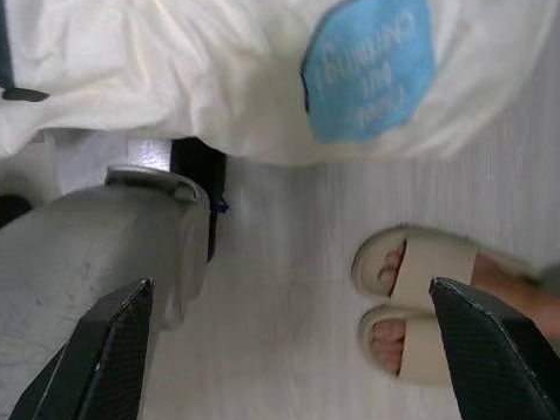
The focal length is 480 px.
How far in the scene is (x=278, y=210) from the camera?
2.155 ft

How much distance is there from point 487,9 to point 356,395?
0.573m

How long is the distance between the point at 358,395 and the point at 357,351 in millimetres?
67

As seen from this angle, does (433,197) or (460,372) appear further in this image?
(433,197)

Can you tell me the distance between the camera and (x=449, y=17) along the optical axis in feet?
0.855

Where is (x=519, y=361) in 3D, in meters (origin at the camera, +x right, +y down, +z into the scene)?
(0.040, 0.026, 0.081)

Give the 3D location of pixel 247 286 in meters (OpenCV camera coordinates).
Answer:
(-0.047, 0.107, 0.659)

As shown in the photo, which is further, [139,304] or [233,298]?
[233,298]

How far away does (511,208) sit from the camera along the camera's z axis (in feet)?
2.280

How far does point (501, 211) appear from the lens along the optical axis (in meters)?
0.692

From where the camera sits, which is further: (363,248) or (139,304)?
(363,248)

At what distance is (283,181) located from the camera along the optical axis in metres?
0.649

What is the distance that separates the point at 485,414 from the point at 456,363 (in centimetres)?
1.6

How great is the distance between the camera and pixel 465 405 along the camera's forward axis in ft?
0.325

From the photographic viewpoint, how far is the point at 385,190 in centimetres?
67.3

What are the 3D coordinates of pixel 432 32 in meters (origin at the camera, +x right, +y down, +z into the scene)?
(0.079, -0.092, 0.258)

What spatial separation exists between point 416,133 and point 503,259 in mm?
459

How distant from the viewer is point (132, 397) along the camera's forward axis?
9.0 cm

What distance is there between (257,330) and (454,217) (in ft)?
1.047

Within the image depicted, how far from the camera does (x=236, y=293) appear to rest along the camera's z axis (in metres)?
0.656
